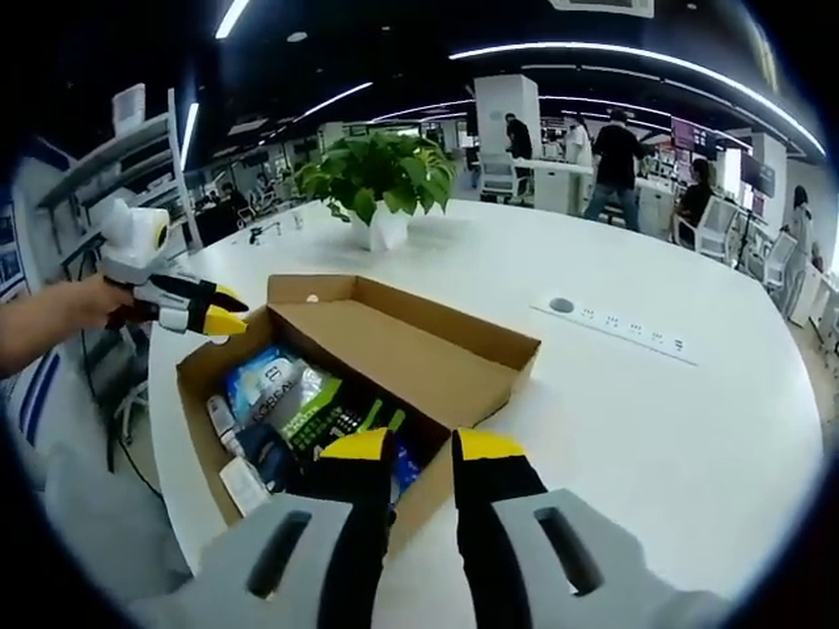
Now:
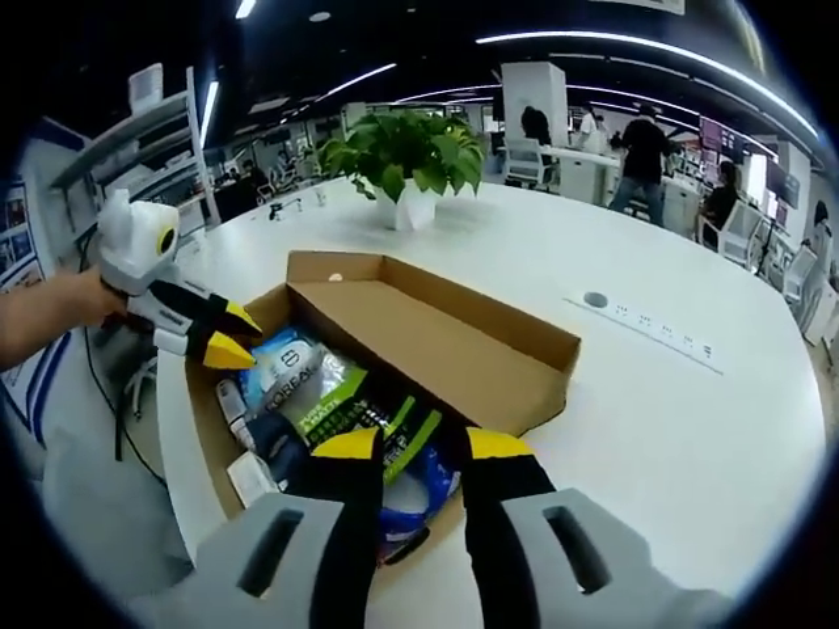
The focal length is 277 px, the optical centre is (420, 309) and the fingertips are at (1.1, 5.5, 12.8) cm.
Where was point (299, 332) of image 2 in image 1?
[281, 350]
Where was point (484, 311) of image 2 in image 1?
[449, 322]
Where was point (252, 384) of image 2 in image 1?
[239, 399]
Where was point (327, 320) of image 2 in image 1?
[305, 338]
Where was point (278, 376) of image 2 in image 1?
[263, 390]
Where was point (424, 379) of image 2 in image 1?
[391, 385]
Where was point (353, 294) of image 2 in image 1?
[329, 313]
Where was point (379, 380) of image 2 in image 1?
[351, 388]
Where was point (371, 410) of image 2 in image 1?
[345, 415]
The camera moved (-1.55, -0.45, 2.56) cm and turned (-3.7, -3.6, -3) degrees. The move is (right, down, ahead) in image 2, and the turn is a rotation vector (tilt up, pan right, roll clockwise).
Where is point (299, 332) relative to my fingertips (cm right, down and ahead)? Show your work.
Match in image 1: (281, 350)
Lens distortion: small
Without the rotation = (281, 350) rotated by (3.7, 3.6, 3) degrees = (302, 324)
Shift in y = 324 - 332 = -8 px, too small to triangulate
Estimated depth ≈ 31.4 cm
Right of the camera ≈ -14.7 cm
Down from the camera ≈ 2.7 cm
From the fingertips = (right, down, depth) - fingertips = (-14.7, 2.7, 31.4) - (1.1, 5.5, 12.8) = (-15.8, -2.8, 18.6) cm
If I closed now, would that point be between the fingertips? no
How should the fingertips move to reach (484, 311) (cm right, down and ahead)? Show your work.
Match in image 1: (449, 322)
Lens distortion: small
Without the rotation = (449, 322) rotated by (3.7, 3.6, 3) degrees = (466, 306)
Shift in x = 466 - 484 = -18 px
Pixels from centre = 466 - 420 = 46 px
Depth = (focal length × move right - pixels from centre × move ahead) / shift = (277 × (-1.55) - 46 × 2.56) / (-18) = (-429.35 - 117.76) / (-18) = -547.11 / (-18) = 30.4 cm
Right of the camera ≈ 7.2 cm
Down from the camera ≈ 0.1 cm
From the fingertips = (right, down, depth) - fingertips = (7.2, 0.1, 30.4) - (1.1, 5.5, 12.8) = (6.1, -5.4, 17.6) cm
If I closed now, would that point be between the fingertips? no
